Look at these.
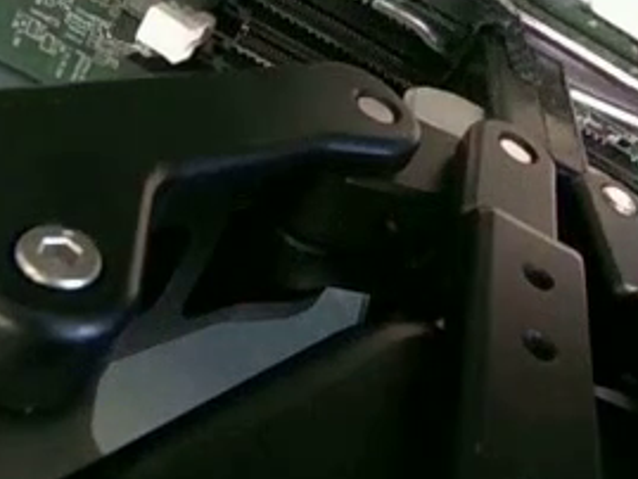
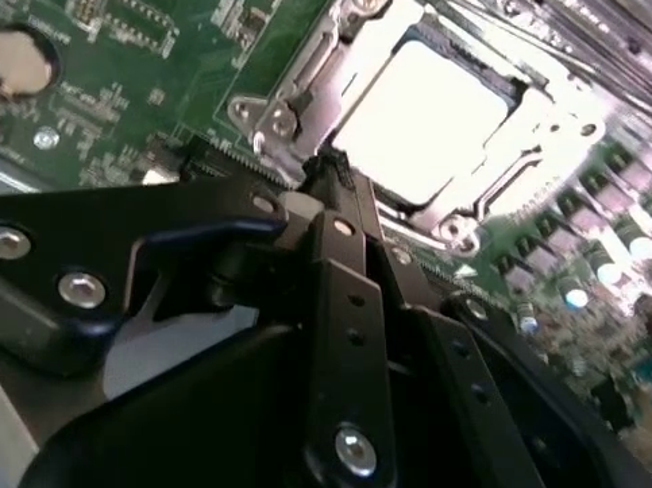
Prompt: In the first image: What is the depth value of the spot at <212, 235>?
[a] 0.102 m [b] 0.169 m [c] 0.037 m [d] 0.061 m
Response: a

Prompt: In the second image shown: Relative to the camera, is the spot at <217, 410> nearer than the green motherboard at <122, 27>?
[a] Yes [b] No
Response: a

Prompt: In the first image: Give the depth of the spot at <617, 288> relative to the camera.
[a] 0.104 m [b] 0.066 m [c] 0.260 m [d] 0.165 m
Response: a

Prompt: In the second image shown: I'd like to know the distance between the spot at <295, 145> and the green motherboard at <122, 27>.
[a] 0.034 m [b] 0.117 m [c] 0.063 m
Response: c

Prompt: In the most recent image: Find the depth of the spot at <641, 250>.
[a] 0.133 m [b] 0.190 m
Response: b

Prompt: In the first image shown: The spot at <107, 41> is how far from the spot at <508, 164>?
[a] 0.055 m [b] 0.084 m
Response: b

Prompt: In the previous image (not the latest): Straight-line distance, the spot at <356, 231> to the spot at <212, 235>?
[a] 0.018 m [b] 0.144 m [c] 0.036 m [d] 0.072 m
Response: a

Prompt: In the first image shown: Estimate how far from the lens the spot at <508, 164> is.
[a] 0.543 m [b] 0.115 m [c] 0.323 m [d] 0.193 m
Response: b

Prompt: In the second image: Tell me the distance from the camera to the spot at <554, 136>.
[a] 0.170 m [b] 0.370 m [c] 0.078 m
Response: a

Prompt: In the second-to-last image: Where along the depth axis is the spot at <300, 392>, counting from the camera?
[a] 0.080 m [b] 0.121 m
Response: a

